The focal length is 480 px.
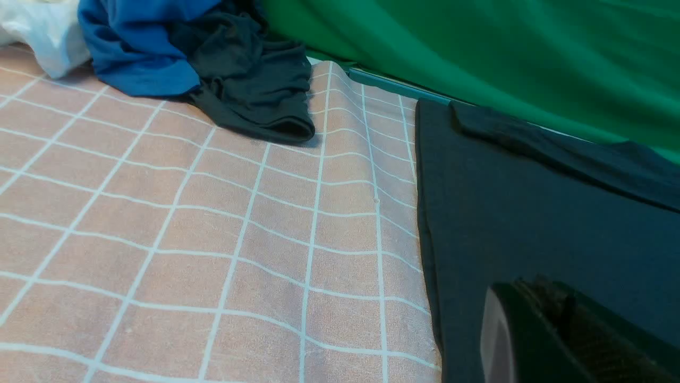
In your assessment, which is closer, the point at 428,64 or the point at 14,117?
the point at 14,117

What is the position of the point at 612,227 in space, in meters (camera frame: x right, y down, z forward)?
(0.271, 0.030, 0.483)

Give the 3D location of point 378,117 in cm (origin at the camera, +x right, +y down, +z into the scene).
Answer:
(4.1, -8.9, 53.0)

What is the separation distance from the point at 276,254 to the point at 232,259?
29 mm

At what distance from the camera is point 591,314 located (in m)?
0.099

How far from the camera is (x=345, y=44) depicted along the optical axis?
602 millimetres

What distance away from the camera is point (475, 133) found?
55.3 cm

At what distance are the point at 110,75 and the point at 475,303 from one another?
1.130 feet

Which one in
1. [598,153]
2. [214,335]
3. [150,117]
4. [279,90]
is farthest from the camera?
[598,153]

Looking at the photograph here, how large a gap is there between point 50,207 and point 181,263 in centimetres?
8.5

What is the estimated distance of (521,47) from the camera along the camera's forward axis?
1.983 feet

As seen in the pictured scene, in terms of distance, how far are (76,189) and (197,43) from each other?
0.713ft

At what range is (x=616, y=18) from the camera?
0.586m

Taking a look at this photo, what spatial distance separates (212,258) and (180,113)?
17.2 centimetres

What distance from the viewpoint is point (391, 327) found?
0.291 meters

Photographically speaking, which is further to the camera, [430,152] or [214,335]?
[430,152]

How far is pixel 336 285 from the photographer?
1.001 feet

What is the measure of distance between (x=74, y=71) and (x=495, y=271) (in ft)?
1.264

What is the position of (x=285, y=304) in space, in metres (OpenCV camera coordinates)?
(-0.033, 0.063, 0.281)

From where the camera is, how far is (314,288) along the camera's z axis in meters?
0.298

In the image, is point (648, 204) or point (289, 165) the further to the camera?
point (648, 204)

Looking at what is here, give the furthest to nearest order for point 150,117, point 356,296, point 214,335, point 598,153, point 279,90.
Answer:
point 598,153 → point 279,90 → point 150,117 → point 356,296 → point 214,335

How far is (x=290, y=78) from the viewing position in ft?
1.653
